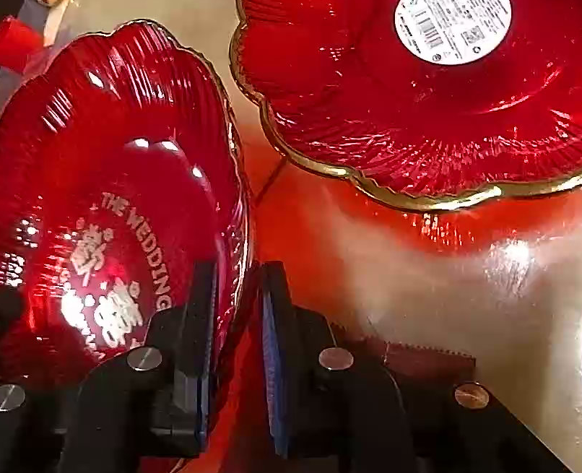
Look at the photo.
Is the point at (433, 81) more than 300 millimeters from where the picture was taken?
Answer:
No.
Compute the depth of the point at (180, 26) in camera coordinates.
Answer:
The range from the camera to the point at (180, 26) is 253 millimeters.
Distance of the point at (580, 49) from the lens?
Answer:
The z-distance from the camera to the point at (580, 49) is 106 millimeters.
Looking at this photo, what's the depth of the point at (315, 137)?
Answer:
The z-distance from the camera to the point at (315, 137) is 126 millimeters.
For this image, is the camera closer to the point at (575, 342) or not, when compared with the point at (69, 234)?
Answer:
Yes.
Need depth of the point at (541, 323) from the camera.
Answer:
Looking through the camera, the point at (541, 323) is about 132 millimeters away.
